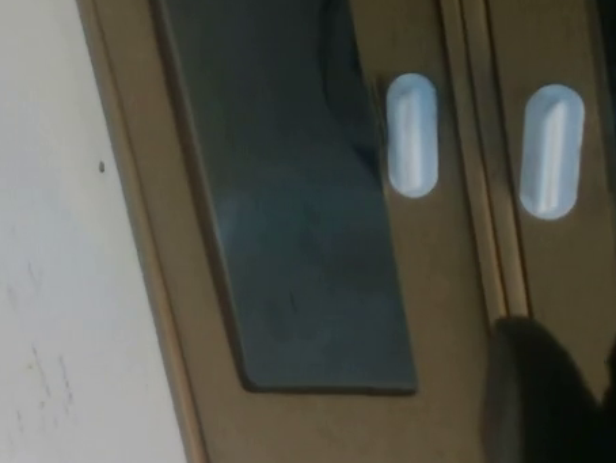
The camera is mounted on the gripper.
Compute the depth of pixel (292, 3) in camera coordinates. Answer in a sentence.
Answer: The estimated depth of pixel (292, 3) from the camera is 0.260 m.
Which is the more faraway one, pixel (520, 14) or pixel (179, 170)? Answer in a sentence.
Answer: Between pixel (179, 170) and pixel (520, 14), the one that lies farther from the camera is pixel (179, 170).
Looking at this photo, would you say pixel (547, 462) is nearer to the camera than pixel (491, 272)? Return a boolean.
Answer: True
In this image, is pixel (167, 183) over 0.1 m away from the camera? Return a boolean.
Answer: True
